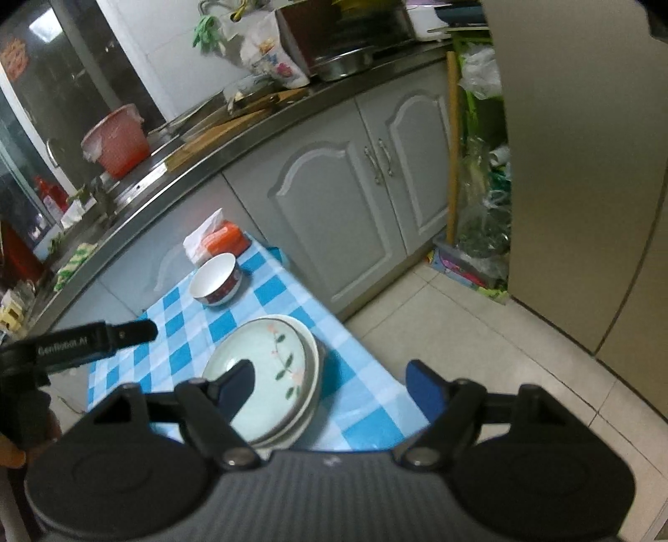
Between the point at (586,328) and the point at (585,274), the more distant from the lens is the point at (586,328).
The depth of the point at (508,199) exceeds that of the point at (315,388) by 446 mm.
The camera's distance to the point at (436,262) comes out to 1197 mm.
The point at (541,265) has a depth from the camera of 723 mm.
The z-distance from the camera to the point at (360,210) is 923 mm.
